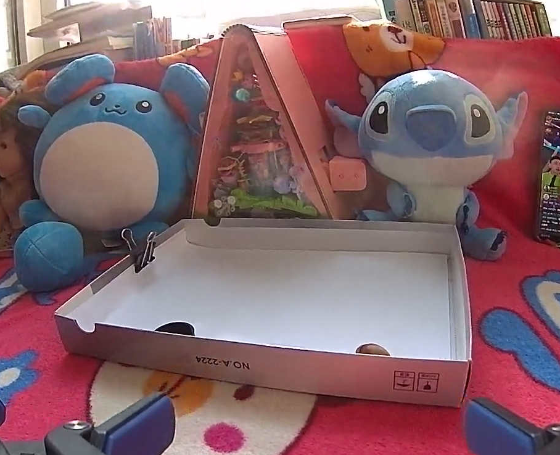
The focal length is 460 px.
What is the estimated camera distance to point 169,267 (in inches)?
18.16

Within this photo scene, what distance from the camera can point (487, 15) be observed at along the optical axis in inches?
20.34

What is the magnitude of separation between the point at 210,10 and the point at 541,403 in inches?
31.90

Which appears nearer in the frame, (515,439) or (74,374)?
(515,439)

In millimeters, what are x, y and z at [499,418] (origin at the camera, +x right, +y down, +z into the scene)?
(53, 46, 96)

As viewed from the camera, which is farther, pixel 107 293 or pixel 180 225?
pixel 180 225

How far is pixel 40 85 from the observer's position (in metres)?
0.581

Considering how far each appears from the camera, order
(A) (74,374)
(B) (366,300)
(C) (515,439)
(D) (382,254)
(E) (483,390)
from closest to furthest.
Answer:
(C) (515,439) < (E) (483,390) < (A) (74,374) < (B) (366,300) < (D) (382,254)

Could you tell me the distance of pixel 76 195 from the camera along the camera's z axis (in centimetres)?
48.3

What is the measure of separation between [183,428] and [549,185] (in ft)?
1.498

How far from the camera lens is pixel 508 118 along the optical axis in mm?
451

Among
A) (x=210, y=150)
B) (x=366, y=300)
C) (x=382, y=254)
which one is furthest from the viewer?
(x=210, y=150)

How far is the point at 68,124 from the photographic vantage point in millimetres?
482

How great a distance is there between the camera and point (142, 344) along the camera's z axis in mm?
295

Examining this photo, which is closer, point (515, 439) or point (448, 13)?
point (515, 439)

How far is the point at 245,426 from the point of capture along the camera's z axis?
0.247m

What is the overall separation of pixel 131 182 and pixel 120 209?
34 mm

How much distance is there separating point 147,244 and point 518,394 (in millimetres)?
344

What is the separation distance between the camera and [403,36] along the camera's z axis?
1.673 feet

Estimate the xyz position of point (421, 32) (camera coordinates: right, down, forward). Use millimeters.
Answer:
(179, -262, 550)

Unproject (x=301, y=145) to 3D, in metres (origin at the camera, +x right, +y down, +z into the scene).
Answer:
(0.021, -0.082, 0.452)

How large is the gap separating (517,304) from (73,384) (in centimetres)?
35.1

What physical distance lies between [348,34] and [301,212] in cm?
23.3
